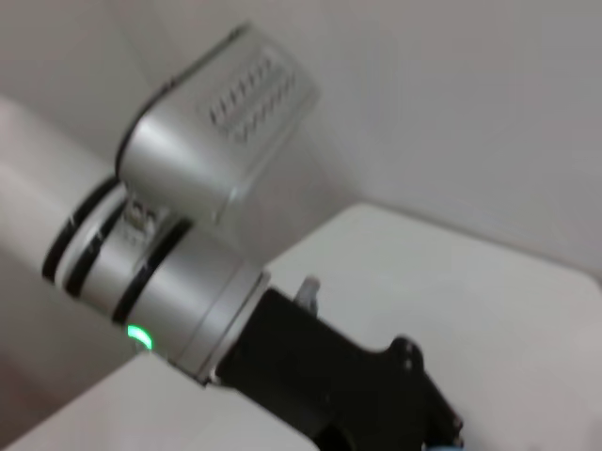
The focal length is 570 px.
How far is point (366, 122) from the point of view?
0.621 metres

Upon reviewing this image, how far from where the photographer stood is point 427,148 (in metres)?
0.569

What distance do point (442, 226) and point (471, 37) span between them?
0.861 feet

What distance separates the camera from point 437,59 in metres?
0.477

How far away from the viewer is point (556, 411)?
42.6cm

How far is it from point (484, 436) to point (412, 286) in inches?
8.04

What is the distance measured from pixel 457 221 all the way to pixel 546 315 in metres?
0.143

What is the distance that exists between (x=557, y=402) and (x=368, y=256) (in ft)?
1.012

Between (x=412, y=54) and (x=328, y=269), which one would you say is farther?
(x=328, y=269)

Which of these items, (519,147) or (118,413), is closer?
(519,147)

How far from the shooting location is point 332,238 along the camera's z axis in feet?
2.552

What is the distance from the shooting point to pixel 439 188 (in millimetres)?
596

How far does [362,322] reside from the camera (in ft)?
1.987

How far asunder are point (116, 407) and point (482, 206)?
475mm

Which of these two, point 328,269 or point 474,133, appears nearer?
point 474,133

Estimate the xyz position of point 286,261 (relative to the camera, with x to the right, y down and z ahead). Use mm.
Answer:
(-29, 48, 782)

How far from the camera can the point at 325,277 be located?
2.313ft

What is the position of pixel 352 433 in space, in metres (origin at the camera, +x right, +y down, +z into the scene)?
(0.023, 0.104, 0.289)

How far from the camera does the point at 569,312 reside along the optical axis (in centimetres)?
49.4

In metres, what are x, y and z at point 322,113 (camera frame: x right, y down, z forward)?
(0.018, -0.137, 0.685)

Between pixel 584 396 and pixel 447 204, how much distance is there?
0.239 m
